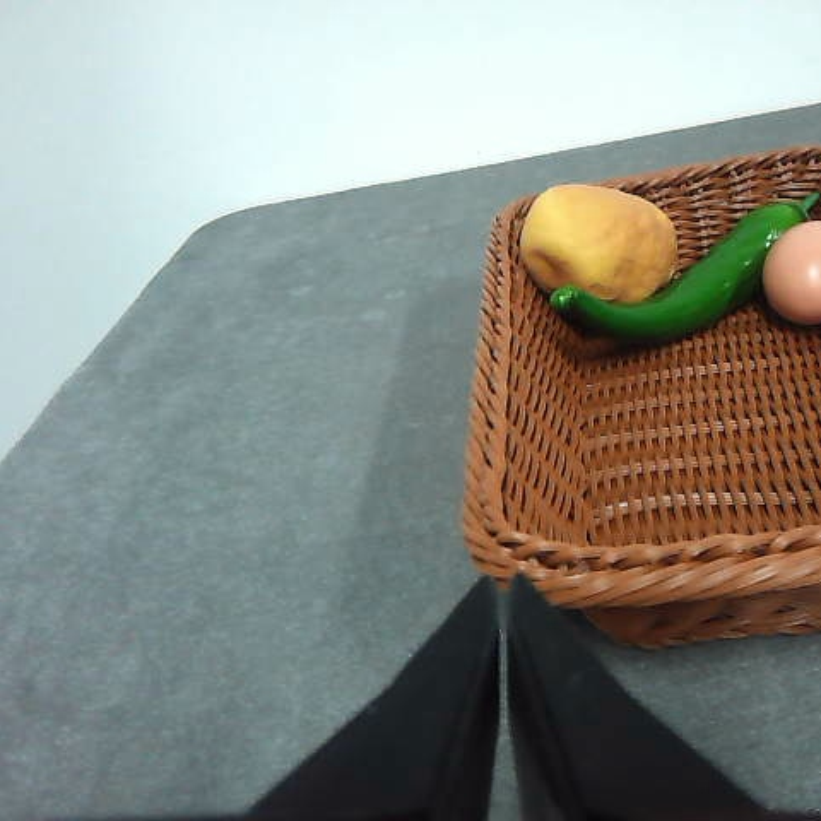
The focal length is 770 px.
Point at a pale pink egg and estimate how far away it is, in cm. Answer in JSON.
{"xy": [815, 272], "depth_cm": 34.4}
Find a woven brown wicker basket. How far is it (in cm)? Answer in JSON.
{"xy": [696, 567], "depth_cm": 19.1}
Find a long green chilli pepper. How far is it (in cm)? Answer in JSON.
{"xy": [688, 296], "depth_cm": 36.5}
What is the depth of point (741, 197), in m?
0.42
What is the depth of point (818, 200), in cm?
40.6
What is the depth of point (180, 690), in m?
0.27
